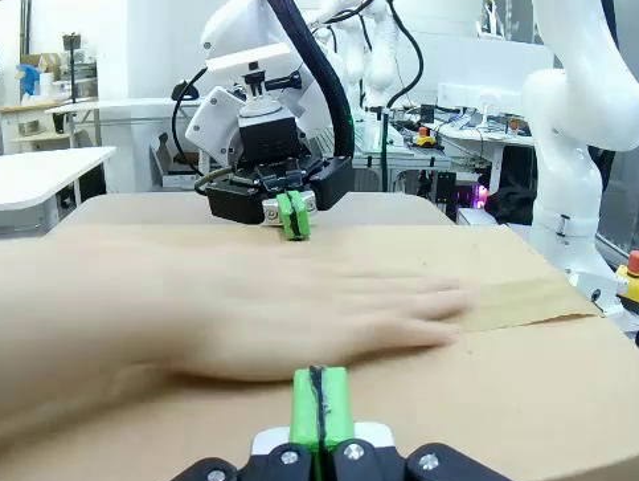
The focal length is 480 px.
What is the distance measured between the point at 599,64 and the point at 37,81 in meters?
5.054

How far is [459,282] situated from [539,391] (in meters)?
0.106

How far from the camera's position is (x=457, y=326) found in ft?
0.753

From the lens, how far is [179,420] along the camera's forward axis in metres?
0.150

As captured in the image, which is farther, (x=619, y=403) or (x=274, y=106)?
(x=274, y=106)

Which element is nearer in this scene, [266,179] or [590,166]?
[266,179]

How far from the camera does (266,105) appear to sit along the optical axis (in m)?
0.415

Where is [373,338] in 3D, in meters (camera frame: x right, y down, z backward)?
(0.024, 0.043, -0.209)

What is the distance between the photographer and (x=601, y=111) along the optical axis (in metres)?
0.565

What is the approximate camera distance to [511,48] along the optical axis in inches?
84.09

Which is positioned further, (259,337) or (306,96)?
(306,96)

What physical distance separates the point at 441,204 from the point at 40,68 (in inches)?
188.75

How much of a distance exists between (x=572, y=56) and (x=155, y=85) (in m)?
4.375

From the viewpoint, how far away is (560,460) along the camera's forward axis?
0.131 metres

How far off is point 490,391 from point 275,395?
85 mm

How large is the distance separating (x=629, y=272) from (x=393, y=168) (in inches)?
60.71

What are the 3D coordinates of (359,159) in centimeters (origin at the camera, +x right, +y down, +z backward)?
(18.9, -38.1, -223.8)

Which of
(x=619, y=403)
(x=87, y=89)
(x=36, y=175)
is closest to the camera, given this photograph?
(x=619, y=403)

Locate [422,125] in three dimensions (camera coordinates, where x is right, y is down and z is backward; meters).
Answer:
(0.598, -0.663, -2.670)

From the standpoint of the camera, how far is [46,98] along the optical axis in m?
4.034

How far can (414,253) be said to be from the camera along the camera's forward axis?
31.2 centimetres

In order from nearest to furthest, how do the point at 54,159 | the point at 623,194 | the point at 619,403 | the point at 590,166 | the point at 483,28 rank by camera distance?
the point at 619,403
the point at 590,166
the point at 54,159
the point at 483,28
the point at 623,194

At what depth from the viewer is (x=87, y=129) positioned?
380.9cm
